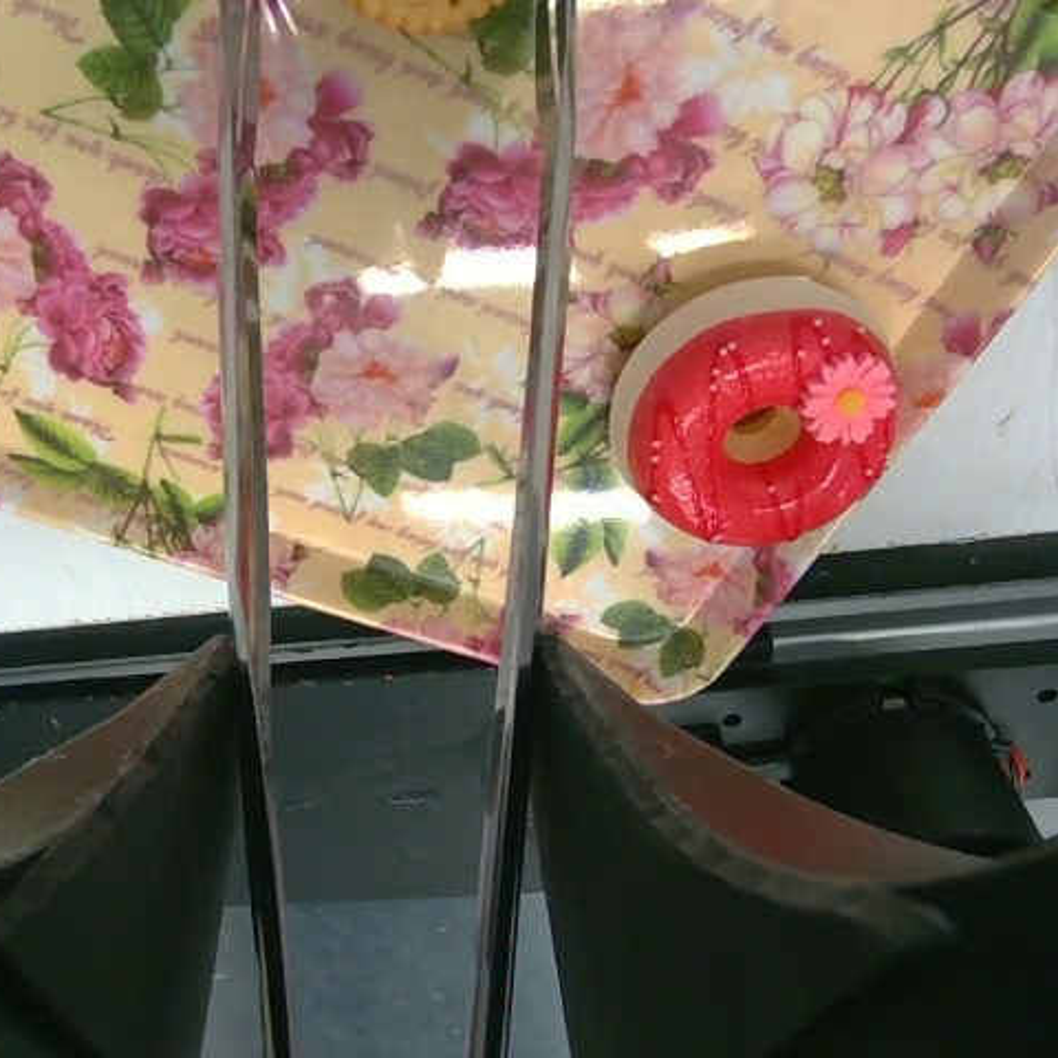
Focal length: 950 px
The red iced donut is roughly 2.5 inches across.
